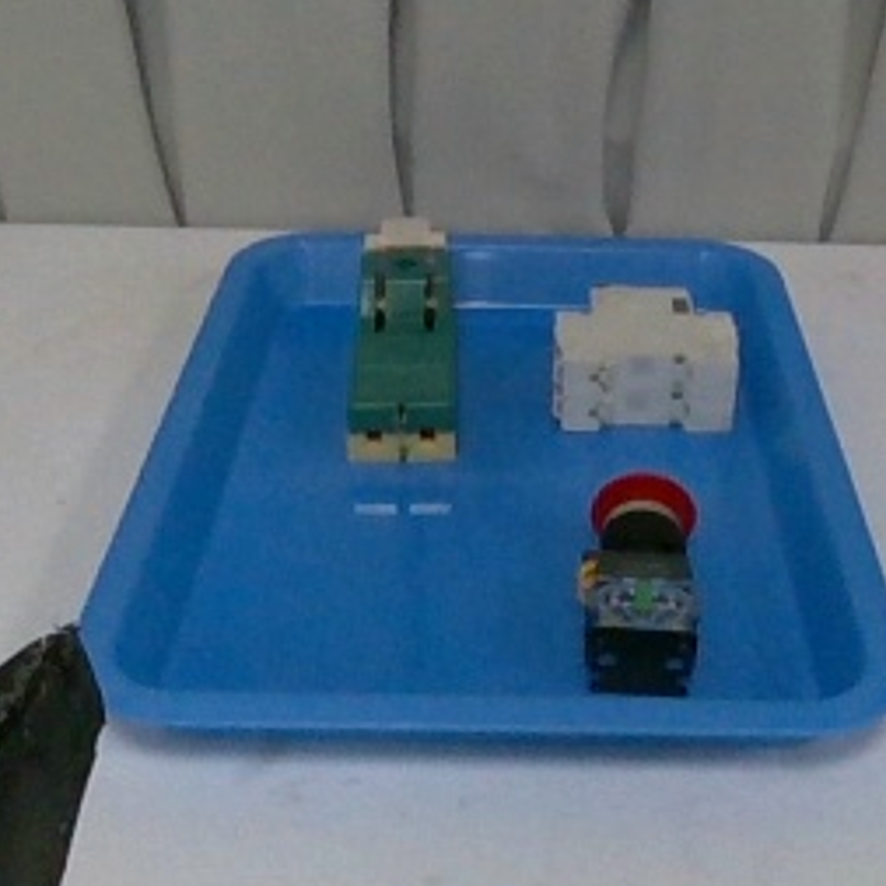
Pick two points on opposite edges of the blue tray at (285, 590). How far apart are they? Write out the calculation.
Real span ≈ 25.8 cm
Edge pixels: (136, 481), (851, 493)
Apparent span = √((851 - 136)² + (493 - 481)²) = 715 px
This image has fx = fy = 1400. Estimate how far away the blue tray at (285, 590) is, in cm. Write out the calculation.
Depth = focal length × real span / apparent span = 1400 × 25.8 / 715 = 50.5 cm
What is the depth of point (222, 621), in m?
0.494
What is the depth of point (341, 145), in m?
0.716
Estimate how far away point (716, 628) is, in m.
0.492
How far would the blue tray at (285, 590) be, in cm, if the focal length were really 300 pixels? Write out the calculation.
Depth = focal length × real span / apparent span = 300 × 25.8 / 715 = 10.8 cm
